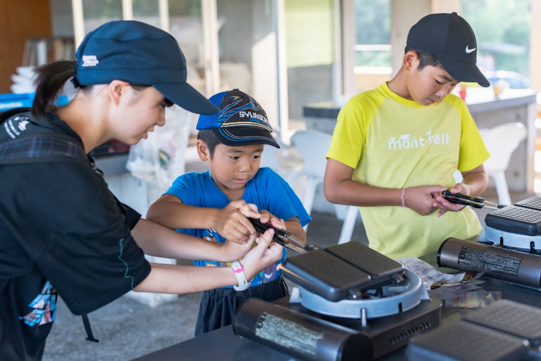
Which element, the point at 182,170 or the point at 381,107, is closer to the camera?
the point at 381,107

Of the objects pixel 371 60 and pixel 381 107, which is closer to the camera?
pixel 381 107

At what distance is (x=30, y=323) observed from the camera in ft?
3.50

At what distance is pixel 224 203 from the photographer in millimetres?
1510

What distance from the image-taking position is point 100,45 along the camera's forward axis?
1.04 m

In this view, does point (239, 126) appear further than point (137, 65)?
Yes

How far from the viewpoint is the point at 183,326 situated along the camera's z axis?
117 inches

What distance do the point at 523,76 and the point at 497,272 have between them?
9.95 metres

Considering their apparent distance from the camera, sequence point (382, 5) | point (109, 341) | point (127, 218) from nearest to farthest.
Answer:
point (127, 218)
point (109, 341)
point (382, 5)

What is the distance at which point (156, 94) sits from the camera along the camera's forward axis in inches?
41.9

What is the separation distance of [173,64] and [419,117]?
3.11 ft

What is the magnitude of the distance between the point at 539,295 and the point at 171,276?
761 millimetres

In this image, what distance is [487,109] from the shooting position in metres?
4.56

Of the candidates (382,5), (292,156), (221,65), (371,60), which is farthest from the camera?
(382,5)

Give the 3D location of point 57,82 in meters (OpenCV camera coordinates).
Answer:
(-0.39, -0.18, 1.09)

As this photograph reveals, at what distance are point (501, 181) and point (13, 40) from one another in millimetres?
4684

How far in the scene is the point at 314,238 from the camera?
172 inches

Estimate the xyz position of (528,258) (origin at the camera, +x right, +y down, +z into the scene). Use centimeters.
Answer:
(55, 17, 129)

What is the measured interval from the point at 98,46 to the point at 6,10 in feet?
18.1

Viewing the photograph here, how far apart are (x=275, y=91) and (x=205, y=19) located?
4.04 feet

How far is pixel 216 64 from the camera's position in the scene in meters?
6.93

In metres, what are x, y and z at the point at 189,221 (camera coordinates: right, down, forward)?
(-0.19, 0.09, 1.38)

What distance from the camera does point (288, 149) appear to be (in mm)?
5027
